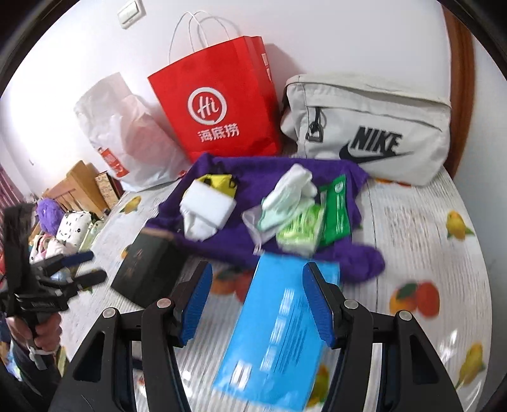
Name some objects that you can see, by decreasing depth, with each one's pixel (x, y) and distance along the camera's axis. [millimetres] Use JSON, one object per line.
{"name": "purple cloth", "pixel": [257, 177], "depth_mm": 389}
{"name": "white plastic bag", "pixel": [137, 152], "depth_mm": 376}
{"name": "yellow packet", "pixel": [226, 184], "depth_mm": 349}
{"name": "red paper bag", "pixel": [220, 99], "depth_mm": 322}
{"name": "white tissue pack", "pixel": [205, 210], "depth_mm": 303}
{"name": "green snack packet", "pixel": [301, 236], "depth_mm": 250}
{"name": "green snack packet", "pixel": [336, 226], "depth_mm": 247}
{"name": "white Nike bag", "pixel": [394, 131], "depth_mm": 244}
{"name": "black box", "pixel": [152, 266], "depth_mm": 235}
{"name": "blue box", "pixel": [272, 356], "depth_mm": 137}

